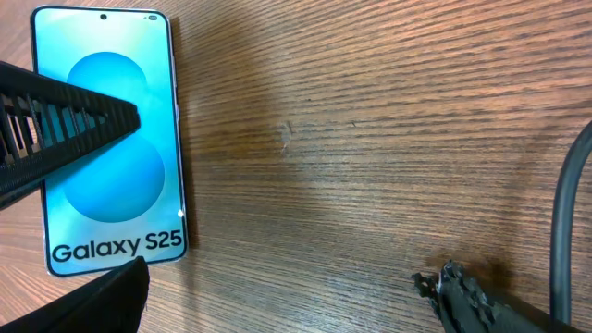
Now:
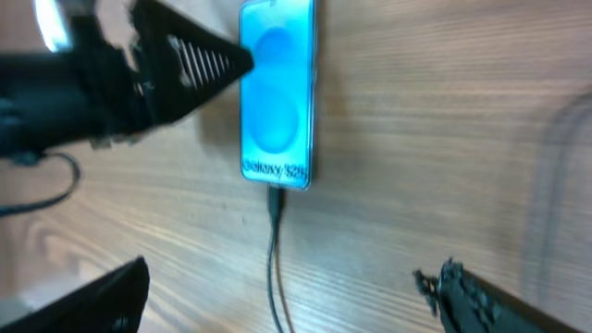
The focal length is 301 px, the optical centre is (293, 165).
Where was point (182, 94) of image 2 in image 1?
moved
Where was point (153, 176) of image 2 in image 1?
hidden
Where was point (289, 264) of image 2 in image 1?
out of view
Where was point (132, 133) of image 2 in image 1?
moved
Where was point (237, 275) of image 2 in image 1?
out of view
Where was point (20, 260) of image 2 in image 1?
out of view
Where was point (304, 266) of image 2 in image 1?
out of view
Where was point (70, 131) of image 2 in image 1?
moved
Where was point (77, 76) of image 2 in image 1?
moved
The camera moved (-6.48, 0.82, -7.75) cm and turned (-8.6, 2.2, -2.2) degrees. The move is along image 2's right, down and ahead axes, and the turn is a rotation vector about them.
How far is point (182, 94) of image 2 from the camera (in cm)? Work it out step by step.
Same point in image 1: it moved, so can't triangulate
Depth ~ 17.1 cm
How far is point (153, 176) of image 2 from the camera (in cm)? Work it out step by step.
Same point in image 1: hidden, so can't triangulate
Depth ~ 35.2 cm
